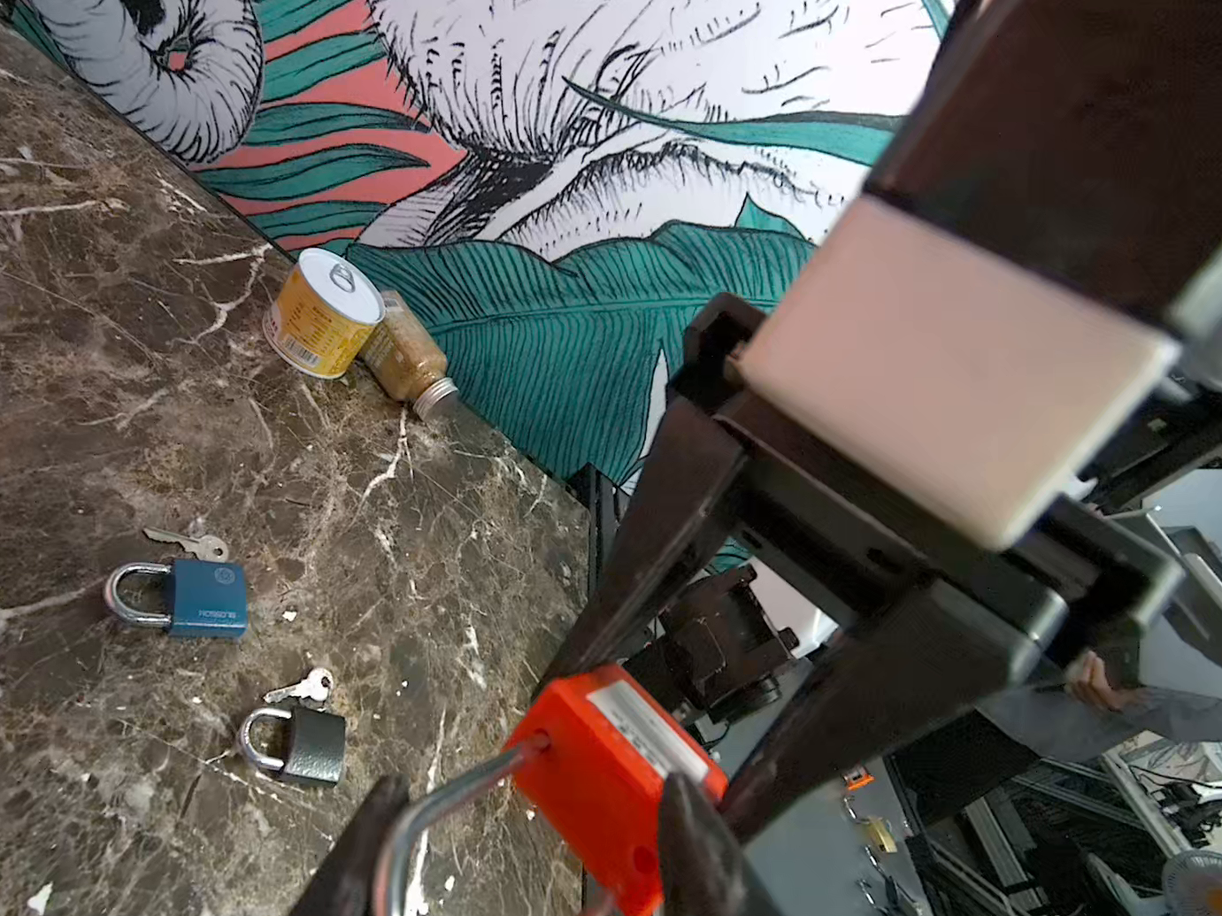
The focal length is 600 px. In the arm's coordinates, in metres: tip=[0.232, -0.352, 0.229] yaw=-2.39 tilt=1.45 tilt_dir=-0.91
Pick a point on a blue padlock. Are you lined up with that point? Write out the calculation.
Blue padlock: pixel (205, 584)
Where the gripper would land if it went straight down: (522, 809)
Gap right in the picture ≈ -0.048 m
Gap up in the picture ≈ 0.168 m
Picture right, in the arm's axes = (cos(yaw), sin(yaw)) = (cos(-2.39), sin(-2.39)) = (-0.731, -0.683)
Picture up, in the arm's axes = (-sin(yaw), cos(yaw)) = (0.683, -0.731)
Move = gap right × picture right + gap up × picture up = -0.048 × (-0.731, -0.683) + 0.168 × (0.683, -0.731) = (0.150, -0.090) m
New position = tip + move = (0.232, -0.352) + (0.150, -0.090) = (0.382, -0.442) m
Distance to move = √(0.150² + (-0.090)²) = 0.175 m
Lined up (within 0.02 m)? 0.175 ≥ 0.02, so no
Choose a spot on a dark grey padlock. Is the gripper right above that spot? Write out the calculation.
Dark grey padlock: pixel (311, 765)
Where the gripper would land if it went straight down: (522, 809)
Gap right in the picture ≈ 0.032 m (measured in the arm's xy plane; from this camera angle, the point appears left of the landing spot)
Gap up in the picture ≈ 0.110 m
Picture right, in the arm's axes = (cos(yaw), sin(yaw)) = (cos(-2.39), sin(-2.39)) = (-0.731, -0.683)
Picture up, in the arm's axes = (-sin(yaw), cos(yaw)) = (0.683, -0.731)
Move = gap right × picture right + gap up × picture up = 0.032 × (-0.731, -0.683) + 0.110 × (0.683, -0.731) = (0.052, -0.102) m
New position = tip + move = (0.232, -0.352) + (0.052, -0.102) = (0.284, -0.454) m
Distance to move = √(0.052² + (-0.102)²) = 0.114 m
Lined up (within 0.02 m)? 0.114 ≥ 0.02, so no
